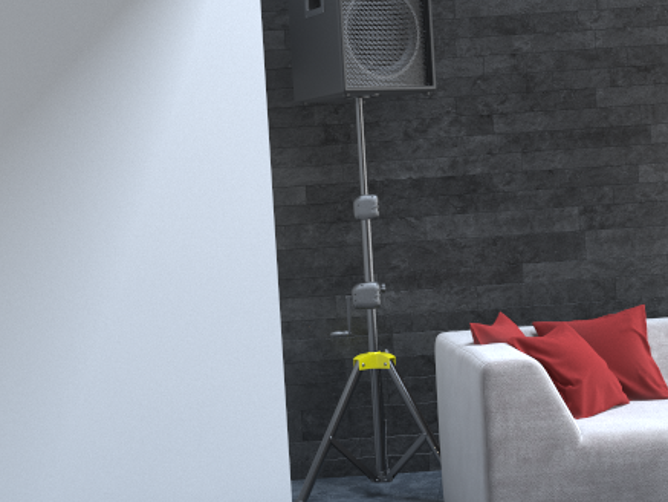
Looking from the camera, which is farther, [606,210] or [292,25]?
[606,210]

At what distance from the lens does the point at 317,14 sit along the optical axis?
527 centimetres

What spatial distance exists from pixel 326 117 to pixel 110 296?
75.3 inches

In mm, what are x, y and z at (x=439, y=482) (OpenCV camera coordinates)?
(436, 965, 5695)

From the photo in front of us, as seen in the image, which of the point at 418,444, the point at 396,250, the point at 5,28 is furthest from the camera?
the point at 396,250

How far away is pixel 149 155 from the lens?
4184mm

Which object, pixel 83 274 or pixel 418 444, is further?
pixel 418 444

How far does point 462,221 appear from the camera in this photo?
5.90 meters

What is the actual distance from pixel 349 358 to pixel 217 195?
1.85 metres

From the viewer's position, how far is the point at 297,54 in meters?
5.45

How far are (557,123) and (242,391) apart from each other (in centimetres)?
231

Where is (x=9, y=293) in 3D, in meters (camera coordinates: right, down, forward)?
(-1.01, 0.13, 4.17)

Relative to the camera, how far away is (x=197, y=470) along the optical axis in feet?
13.9

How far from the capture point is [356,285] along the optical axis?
17.8 ft

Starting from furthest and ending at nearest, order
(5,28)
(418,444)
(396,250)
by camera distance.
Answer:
(396,250) > (418,444) > (5,28)

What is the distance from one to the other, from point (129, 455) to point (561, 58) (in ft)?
9.07

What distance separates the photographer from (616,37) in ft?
19.4

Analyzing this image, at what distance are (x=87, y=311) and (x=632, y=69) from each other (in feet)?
9.38

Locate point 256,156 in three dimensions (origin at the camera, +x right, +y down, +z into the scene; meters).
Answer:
(-0.24, -0.29, 4.21)

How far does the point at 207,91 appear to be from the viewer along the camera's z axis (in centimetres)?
419

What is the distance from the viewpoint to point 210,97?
4193 mm

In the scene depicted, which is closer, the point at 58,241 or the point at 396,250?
the point at 58,241

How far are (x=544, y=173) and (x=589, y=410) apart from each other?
1.61 meters
